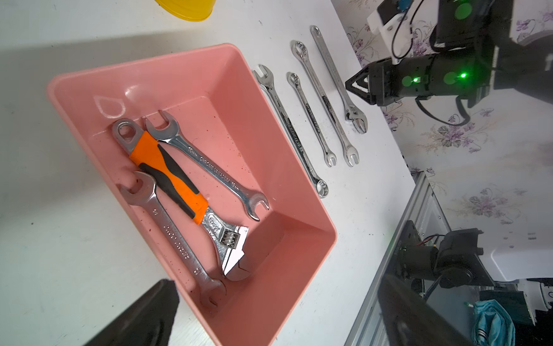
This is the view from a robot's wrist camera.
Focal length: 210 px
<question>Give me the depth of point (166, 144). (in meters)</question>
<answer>About 0.236 m.</answer>
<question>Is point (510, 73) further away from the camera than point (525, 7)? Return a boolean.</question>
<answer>false</answer>
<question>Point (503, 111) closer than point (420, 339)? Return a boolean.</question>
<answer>false</answer>
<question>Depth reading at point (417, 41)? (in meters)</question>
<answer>Somewhere near 0.533 m.</answer>
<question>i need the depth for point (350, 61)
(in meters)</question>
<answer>It's about 0.527 m away.</answer>
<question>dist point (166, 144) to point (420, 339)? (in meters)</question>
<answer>Close to 0.249 m.</answer>
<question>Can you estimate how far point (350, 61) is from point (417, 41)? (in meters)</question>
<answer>About 0.185 m apart.</answer>
